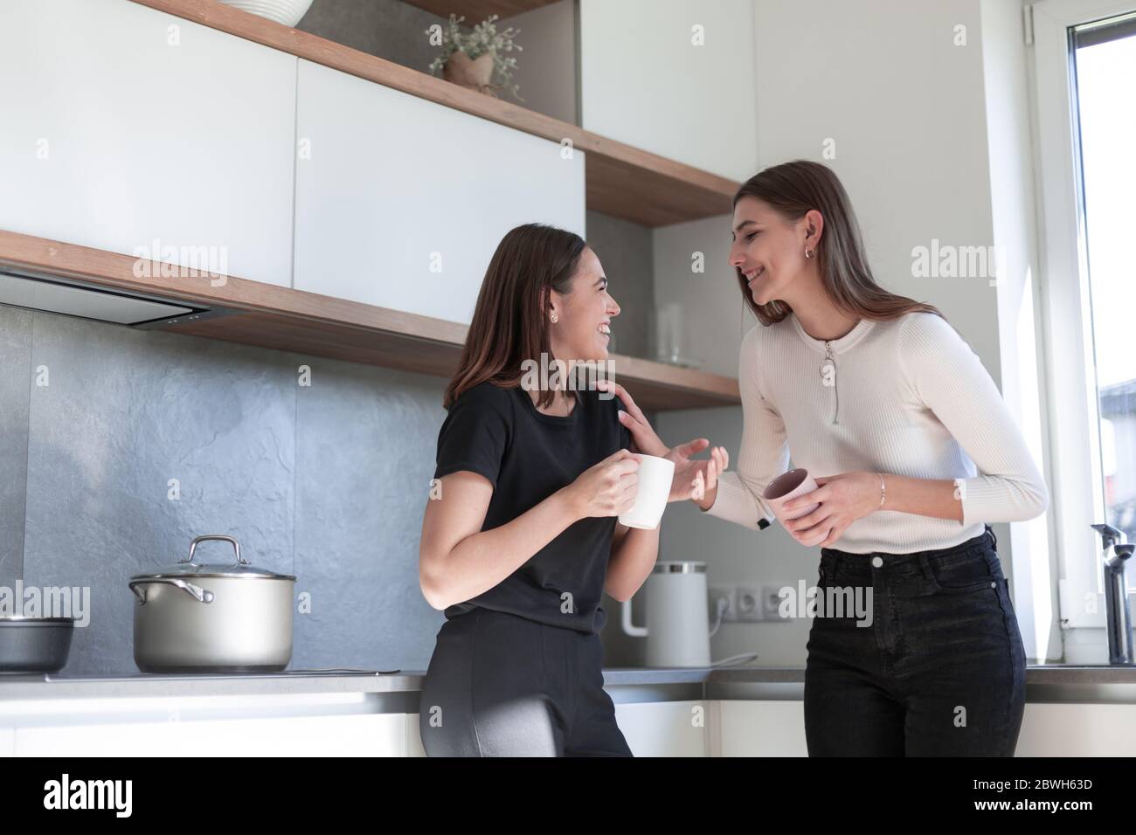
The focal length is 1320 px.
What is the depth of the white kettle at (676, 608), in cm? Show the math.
Opposite edges: (670, 561), (670, 668)
Real size ≈ 22.1 cm
Size in the image = 668 - 561 = 107 px
Depth = focal length · real size / size in the image = 1320 · 22.1 / 107 = 272.6 cm
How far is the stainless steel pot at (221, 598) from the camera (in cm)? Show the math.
Opposite edges: (128, 582), (296, 582)
Real size ≈ 22.5 cm
Size in the image = 296 - 128 = 168 px
Depth = focal length · real size / size in the image = 1320 · 22.5 / 168 = 176.8 cm
